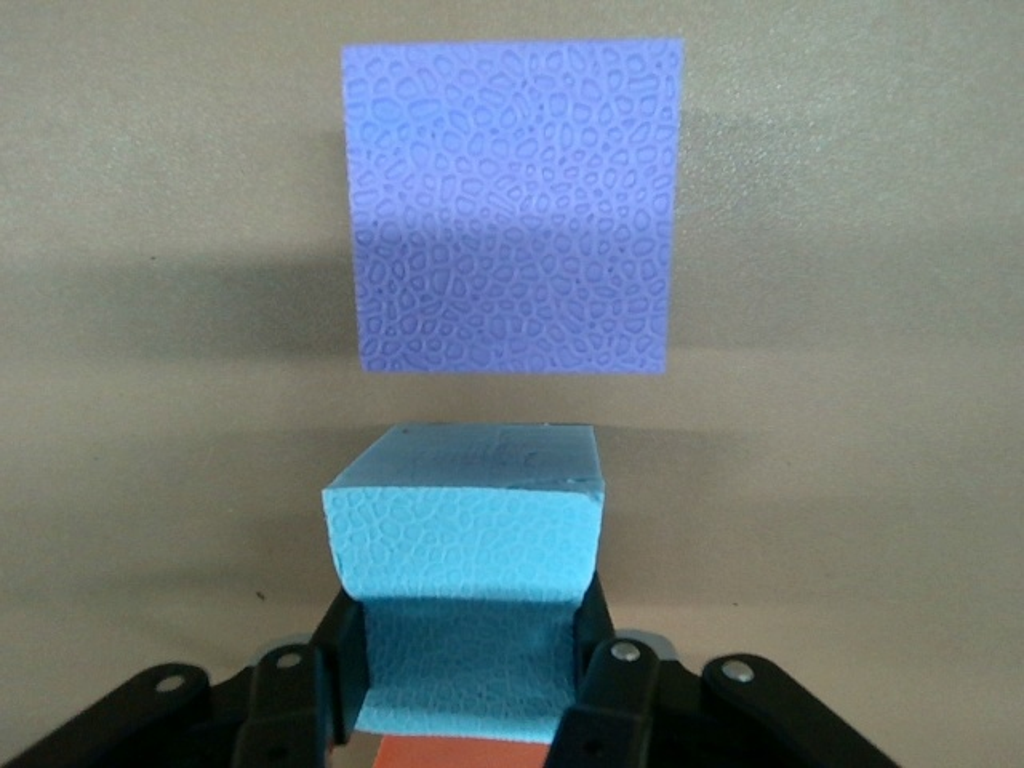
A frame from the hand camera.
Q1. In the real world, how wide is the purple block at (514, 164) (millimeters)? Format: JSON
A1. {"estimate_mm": 58}

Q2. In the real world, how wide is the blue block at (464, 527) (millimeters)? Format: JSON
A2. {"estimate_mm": 54}

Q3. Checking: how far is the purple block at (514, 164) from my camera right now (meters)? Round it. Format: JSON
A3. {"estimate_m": 0.11}

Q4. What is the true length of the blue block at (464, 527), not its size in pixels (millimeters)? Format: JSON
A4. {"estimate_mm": 77}

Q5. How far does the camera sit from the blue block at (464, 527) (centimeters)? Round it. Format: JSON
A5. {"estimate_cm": 13}

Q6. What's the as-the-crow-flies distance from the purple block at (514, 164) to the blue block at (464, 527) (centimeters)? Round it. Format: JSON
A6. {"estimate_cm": 7}

